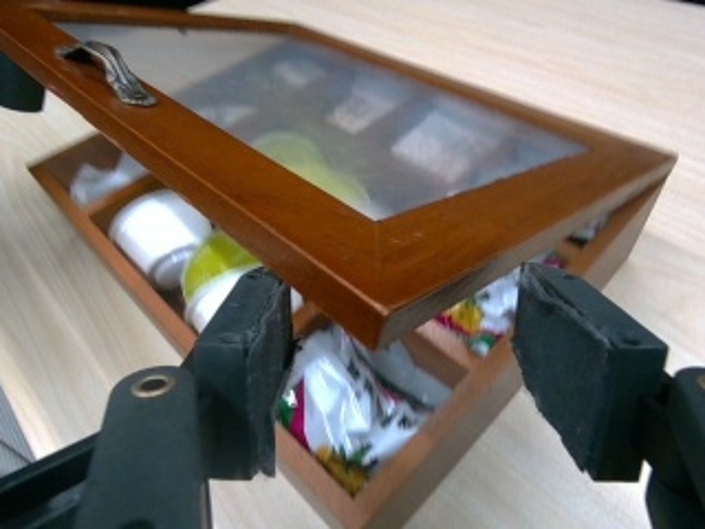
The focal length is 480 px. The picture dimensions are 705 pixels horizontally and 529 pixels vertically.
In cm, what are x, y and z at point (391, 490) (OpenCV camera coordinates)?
(1.1, 6.2, 13.1)

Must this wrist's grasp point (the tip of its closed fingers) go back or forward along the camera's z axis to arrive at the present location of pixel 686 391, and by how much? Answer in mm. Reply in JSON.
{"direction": "back", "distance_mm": 49}

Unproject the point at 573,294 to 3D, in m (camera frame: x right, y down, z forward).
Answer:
(0.039, 0.005, 0.084)

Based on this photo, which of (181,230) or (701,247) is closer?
(181,230)

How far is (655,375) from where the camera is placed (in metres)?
0.068

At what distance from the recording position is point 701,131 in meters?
0.307

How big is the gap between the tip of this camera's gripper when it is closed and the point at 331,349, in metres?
0.061

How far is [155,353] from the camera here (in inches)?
9.12

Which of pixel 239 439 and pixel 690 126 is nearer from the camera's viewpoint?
pixel 239 439

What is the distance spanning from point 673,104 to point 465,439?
0.985 ft

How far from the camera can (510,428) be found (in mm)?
191

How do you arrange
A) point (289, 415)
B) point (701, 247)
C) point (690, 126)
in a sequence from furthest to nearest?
point (690, 126), point (701, 247), point (289, 415)

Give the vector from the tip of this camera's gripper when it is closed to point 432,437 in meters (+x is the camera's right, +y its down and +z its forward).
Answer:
(0.012, 0.044, 0.027)

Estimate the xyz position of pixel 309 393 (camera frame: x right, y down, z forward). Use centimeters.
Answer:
(-1.4, 4.2, 15.8)

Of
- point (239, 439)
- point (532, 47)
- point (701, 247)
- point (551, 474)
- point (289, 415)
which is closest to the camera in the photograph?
point (239, 439)

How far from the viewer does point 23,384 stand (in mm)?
228

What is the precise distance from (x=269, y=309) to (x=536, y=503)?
0.145 metres

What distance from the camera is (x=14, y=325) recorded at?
0.253 m

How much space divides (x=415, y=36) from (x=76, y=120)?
302 millimetres

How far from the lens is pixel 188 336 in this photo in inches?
7.07

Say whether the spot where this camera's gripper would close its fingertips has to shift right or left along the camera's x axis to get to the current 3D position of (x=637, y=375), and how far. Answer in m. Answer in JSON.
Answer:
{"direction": "right", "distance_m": 0.030}

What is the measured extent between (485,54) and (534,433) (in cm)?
32.9

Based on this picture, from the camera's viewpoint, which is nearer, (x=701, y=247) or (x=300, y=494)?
(x=300, y=494)

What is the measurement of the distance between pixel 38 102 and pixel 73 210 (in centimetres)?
5.1

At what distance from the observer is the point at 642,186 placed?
0.618 ft

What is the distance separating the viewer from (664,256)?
9.51 inches
